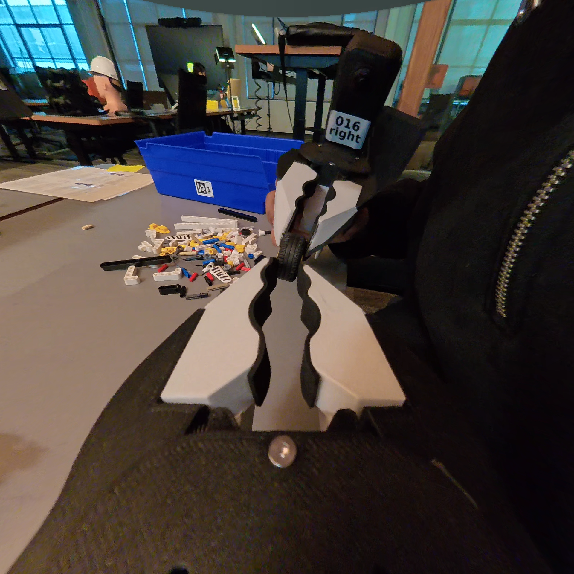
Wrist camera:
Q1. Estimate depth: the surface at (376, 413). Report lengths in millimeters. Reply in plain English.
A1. The camera sees the surface at (376, 413) at a depth of 61 millimeters.

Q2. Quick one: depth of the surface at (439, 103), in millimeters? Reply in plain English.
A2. From the viewpoint of this photo, the surface at (439, 103) is 4070 millimeters away.

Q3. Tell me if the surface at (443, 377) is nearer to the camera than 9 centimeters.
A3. no

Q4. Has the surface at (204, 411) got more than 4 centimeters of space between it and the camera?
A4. yes

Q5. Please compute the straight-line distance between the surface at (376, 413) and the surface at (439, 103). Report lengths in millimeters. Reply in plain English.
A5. The distance from the surface at (376, 413) to the surface at (439, 103) is 5696 millimeters.

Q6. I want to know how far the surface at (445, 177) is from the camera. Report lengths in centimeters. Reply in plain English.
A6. The estimated depth of the surface at (445, 177) from the camera is 19.8 centimeters.

